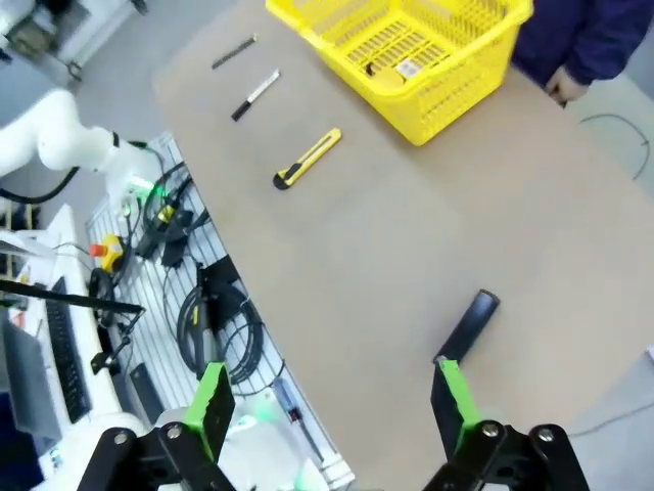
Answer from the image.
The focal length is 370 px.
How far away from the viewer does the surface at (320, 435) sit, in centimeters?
Around 64.1 centimeters
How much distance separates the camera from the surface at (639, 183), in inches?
Around 45.0 inches
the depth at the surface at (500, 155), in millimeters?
Around 504 millimeters
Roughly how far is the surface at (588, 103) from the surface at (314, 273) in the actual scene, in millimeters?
Around 1565 millimeters
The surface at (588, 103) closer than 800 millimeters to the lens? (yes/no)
No
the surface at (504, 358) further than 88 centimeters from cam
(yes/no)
No
